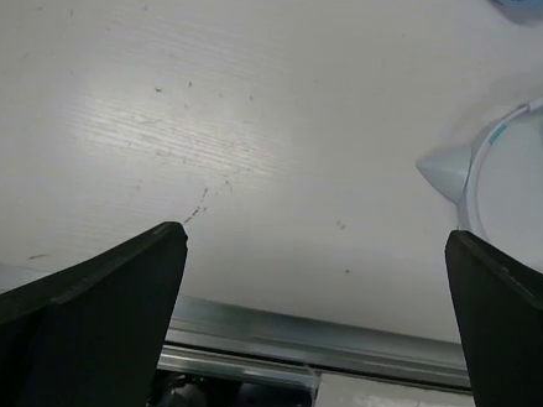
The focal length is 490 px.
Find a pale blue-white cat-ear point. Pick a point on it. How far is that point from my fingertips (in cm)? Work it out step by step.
Where the fingertips would meet: at (312, 235), depth ~ 14.9 cm
Pale blue-white cat-ear point: at (444, 167), depth ~ 44.3 cm
Forward = object depth - fingertip depth = 44.3 - 14.9 = 29.4 cm
Right of the fingertips ~ 10.8 cm
Down from the fingertips ~ -2.9 cm
Straight-line distance = sqrt(forward**2 + right**2 + down**2) = sqrt(29.4**2 + 10.8**2 + (-2.9)**2) = 31.5 cm
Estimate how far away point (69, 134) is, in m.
0.385
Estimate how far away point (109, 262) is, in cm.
10.9
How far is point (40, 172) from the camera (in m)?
0.380
